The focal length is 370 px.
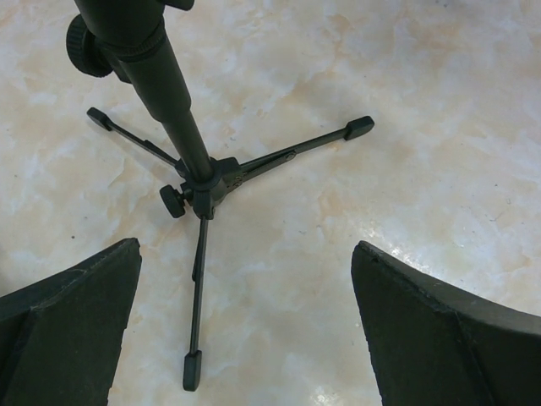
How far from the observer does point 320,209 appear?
10.08 inches

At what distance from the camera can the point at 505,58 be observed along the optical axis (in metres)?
0.292

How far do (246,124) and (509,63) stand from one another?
206 mm

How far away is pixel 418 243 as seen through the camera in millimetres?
247

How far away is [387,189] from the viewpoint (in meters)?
0.260

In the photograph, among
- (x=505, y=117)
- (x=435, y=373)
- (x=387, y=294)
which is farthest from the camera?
(x=505, y=117)

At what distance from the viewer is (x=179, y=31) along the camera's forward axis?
311 millimetres

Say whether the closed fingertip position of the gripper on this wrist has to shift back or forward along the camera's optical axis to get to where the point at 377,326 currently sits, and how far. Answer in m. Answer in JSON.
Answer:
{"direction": "back", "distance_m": 0.027}

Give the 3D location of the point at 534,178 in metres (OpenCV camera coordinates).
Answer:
(0.178, -0.017, 0.260)

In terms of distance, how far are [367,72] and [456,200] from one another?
11.8cm

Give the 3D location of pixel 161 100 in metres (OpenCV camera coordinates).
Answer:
(-0.041, -0.038, 0.133)

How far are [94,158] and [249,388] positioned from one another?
199mm

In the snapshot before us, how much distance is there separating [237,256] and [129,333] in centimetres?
8.6

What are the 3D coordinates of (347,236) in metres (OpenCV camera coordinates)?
(0.051, 0.022, 0.249)

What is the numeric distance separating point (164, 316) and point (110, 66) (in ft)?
0.534

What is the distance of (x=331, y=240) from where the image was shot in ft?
0.816

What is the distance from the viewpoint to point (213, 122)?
0.281 metres

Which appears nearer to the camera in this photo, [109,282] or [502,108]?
[109,282]

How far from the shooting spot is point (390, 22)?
307 mm

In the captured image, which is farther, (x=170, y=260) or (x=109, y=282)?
(x=170, y=260)

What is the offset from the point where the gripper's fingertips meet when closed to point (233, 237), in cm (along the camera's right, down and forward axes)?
(-1.4, 0.4, 10.2)

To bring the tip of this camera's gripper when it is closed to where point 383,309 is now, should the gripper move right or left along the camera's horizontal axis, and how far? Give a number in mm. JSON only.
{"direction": "right", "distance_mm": 47}

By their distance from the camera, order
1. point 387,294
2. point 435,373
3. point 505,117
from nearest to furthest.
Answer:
point 435,373 < point 387,294 < point 505,117

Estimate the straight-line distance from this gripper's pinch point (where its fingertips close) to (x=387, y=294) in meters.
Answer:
0.060

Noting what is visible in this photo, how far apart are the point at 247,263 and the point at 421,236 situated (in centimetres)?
11.6

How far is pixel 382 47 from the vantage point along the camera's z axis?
299mm

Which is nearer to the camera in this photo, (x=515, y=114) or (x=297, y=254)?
(x=297, y=254)
